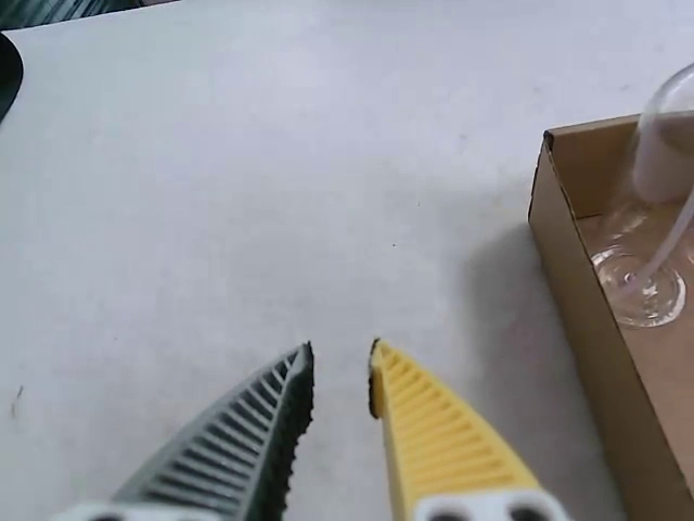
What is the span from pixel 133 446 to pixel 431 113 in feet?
0.76

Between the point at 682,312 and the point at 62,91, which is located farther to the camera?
the point at 62,91

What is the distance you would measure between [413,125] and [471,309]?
12.2cm

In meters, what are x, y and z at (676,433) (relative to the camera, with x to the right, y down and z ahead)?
(0.120, 0.063, 0.179)

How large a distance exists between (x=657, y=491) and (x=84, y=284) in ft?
0.86

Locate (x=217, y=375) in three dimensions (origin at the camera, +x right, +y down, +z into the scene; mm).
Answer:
(-58, 51, 218)

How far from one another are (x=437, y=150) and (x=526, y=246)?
0.08m

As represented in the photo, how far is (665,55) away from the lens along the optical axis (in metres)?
0.28

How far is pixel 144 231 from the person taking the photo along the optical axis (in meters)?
0.27

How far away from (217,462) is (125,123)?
11.84 inches

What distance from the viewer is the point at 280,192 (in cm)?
27.3

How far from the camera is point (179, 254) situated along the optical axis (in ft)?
0.85

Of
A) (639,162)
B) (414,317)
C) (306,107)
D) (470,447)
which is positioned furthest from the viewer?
(306,107)

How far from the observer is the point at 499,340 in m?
0.21

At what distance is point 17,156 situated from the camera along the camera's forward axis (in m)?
0.33

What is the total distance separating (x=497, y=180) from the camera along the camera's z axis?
0.25 metres

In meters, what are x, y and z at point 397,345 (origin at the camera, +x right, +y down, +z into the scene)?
(0.022, 0.037, 0.215)

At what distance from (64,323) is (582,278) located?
0.24 metres

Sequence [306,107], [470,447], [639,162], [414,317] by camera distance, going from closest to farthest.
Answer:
[470,447]
[639,162]
[414,317]
[306,107]

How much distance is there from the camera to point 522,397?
19.5 centimetres

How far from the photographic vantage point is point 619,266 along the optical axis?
0.20m

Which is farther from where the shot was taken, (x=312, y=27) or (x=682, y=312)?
(x=312, y=27)

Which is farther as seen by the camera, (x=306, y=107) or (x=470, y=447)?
(x=306, y=107)
